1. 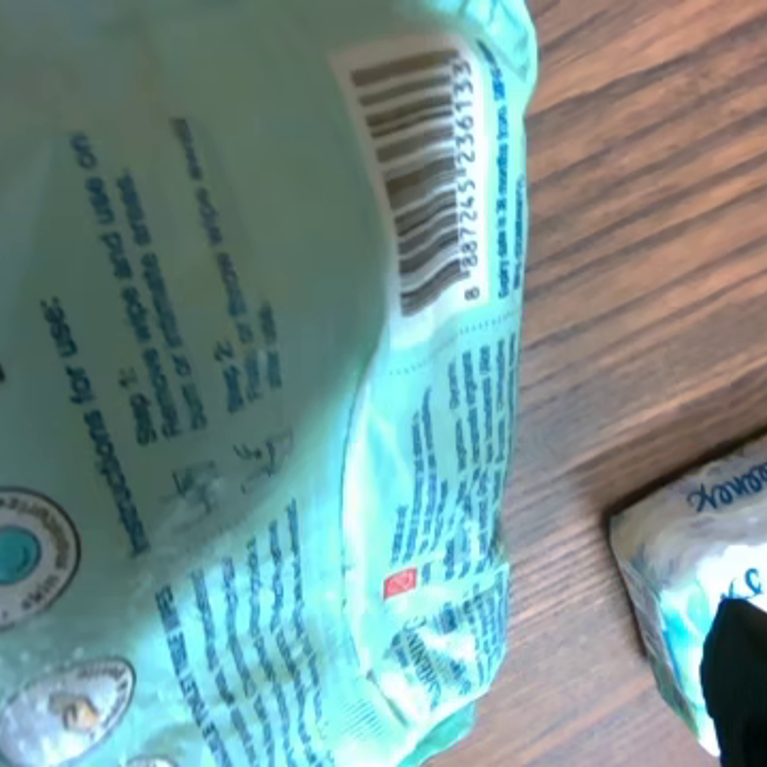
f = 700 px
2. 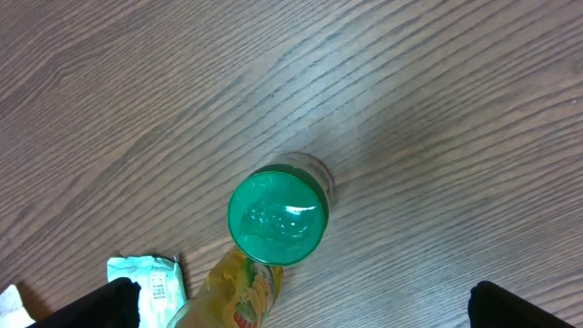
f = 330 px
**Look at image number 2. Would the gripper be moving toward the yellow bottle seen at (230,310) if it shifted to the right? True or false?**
False.

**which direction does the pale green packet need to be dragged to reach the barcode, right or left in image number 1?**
Right.

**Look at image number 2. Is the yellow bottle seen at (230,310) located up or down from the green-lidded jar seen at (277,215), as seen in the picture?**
Down.

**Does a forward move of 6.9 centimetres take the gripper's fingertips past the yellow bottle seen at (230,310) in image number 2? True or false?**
False.

